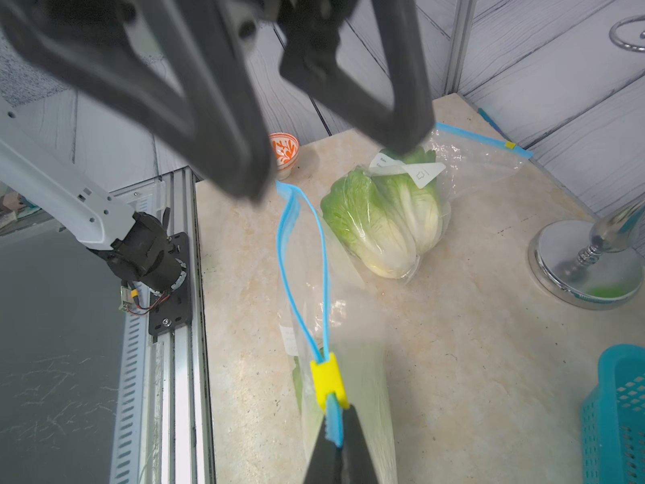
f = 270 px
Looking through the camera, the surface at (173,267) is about 48.4 cm away.
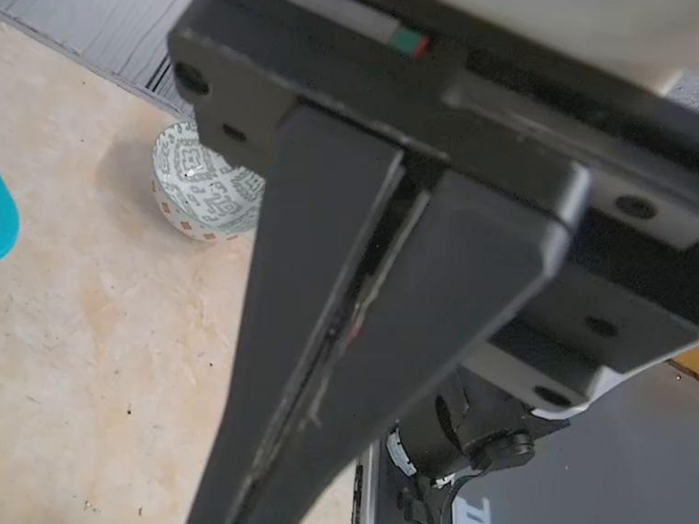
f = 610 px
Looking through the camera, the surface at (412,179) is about 9.5 cm away.
